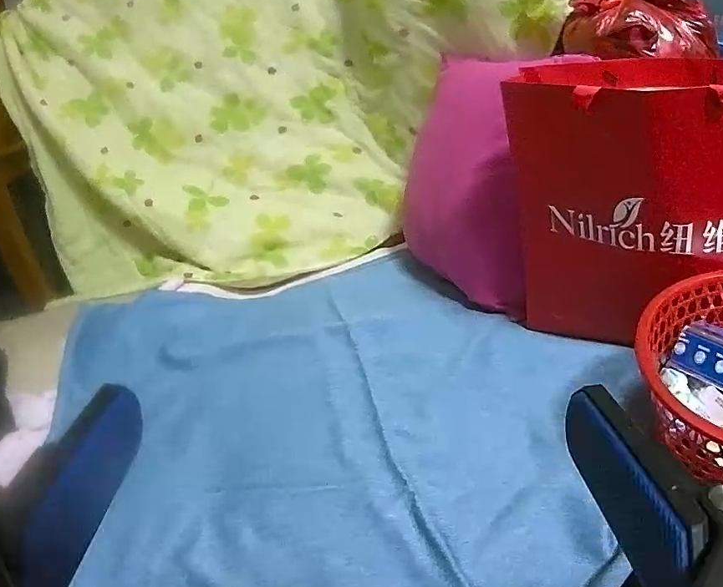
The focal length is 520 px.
1. I'm trying to figure out if the spot at (681, 477) or the blue towel near (335, 464) is closer to the camera. Which?
the spot at (681, 477)
2. The spot at (140, 79) or the spot at (335, 417): which one is farther away from the camera?
the spot at (140, 79)
3. Distance of the spot at (536, 270) from the lens?
23.8 inches
4. Between the spot at (681, 477) and the spot at (140, 79), what's the distance?
50.1 inches
5. Find the distance between the spot at (388, 436) and the camera.
22.2 inches
6. i need the depth for the spot at (386, 549)
16.9 inches
7. What is the depth value of the spot at (323, 111)?
45.7 inches
